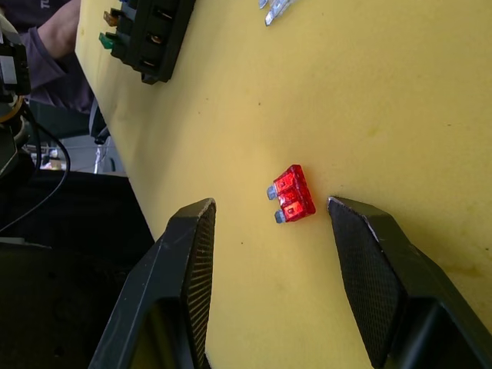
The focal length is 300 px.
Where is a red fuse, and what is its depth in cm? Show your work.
Location: (289, 188)
Endpoints: (282, 174), (297, 219)
Size in the image = √((297 - 282)² + (219 - 174)²) = 47 px
Real size ≈ 1.8 cm
Depth = focal length × real size / size in the image = 300 × 1.8 / 47 = 11.5 cm
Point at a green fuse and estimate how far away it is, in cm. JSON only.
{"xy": [108, 44], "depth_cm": 18.1}
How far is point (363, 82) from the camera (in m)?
0.10
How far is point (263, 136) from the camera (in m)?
0.13
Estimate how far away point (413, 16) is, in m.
0.08
